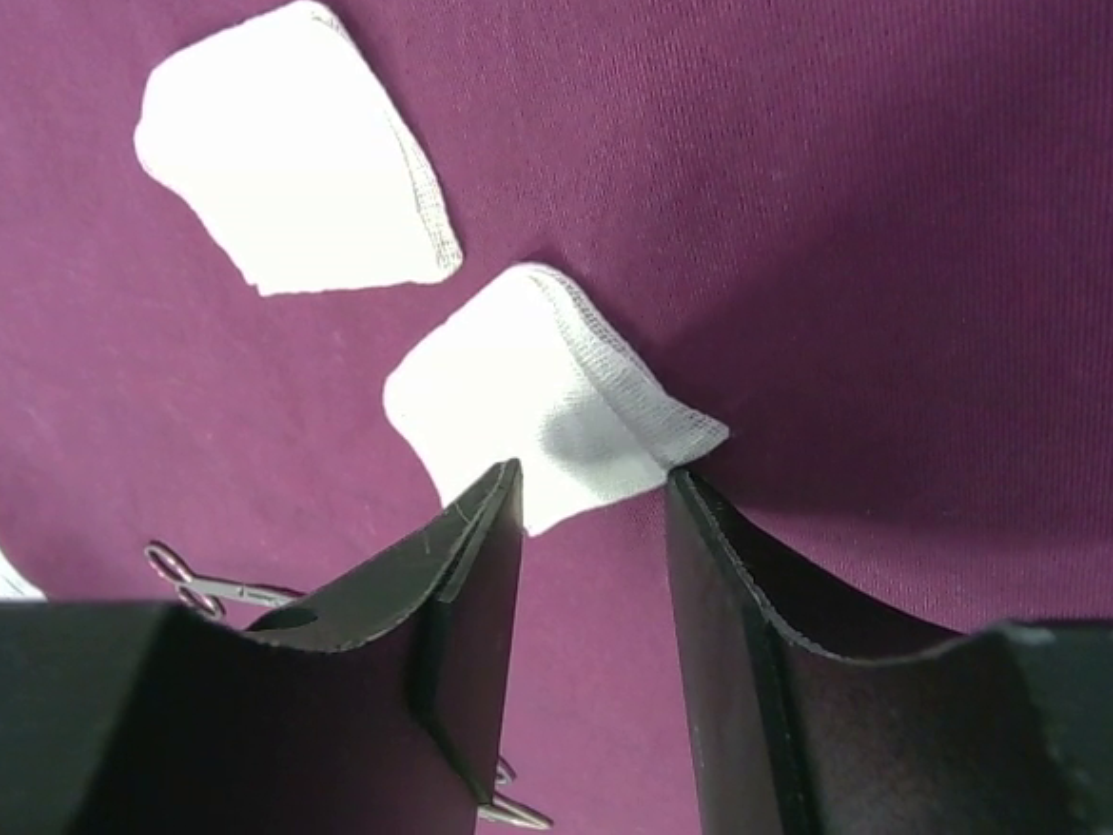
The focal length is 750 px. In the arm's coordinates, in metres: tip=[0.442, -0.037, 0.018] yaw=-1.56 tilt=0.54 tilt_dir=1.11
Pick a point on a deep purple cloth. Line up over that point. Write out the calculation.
Deep purple cloth: pixel (864, 174)
Where the gripper would land: (598, 472)
Gap right in the picture ≈ 0.038 m
Gap up in the picture ≈ 0.069 m
Picture right, in the arm's axes = (cos(yaw), sin(yaw)) = (cos(-1.56), sin(-1.56)) = (0.011, -1.000)
Picture up, in the arm's axes = (-sin(yaw), cos(yaw)) = (1.000, 0.011)
Move = gap right × picture right + gap up × picture up = 0.038 × (0.011, -1.000) + 0.069 × (1.000, 0.011) = (0.069, -0.037) m
New position = tip + move = (0.442, -0.037) + (0.069, -0.037) = (0.511, -0.074) m
Distance to move = √(0.069² + (-0.037)²) = 0.078 m
Lined up before moving (within 0.02 m)? 0.078 ≥ 0.02, so no
